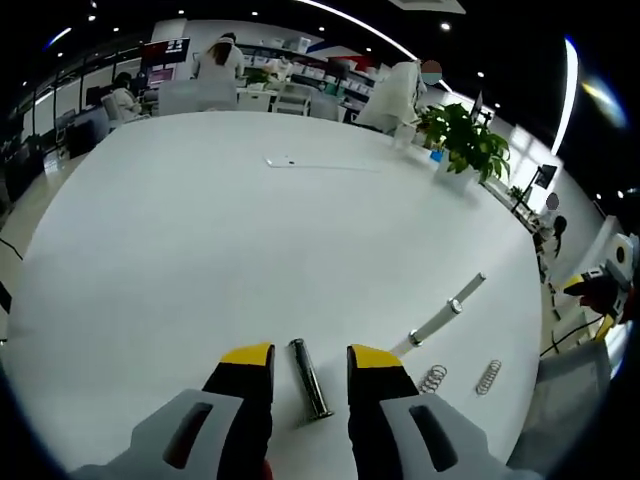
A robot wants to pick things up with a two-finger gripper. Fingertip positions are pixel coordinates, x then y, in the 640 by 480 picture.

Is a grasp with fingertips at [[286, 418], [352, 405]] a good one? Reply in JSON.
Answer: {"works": true}

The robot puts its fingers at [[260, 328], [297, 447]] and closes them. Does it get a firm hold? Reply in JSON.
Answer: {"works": false, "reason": "misses"}

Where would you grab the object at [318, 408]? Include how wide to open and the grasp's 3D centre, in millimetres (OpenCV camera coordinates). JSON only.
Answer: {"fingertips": [[285, 384], [330, 374]], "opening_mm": 32, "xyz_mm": [-4, 87, 123]}

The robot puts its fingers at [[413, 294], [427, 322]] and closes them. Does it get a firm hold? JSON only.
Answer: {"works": false, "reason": "finger_hits_object"}

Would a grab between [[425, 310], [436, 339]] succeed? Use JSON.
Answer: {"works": true}

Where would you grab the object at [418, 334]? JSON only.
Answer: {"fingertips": [[424, 306], [439, 342]]}

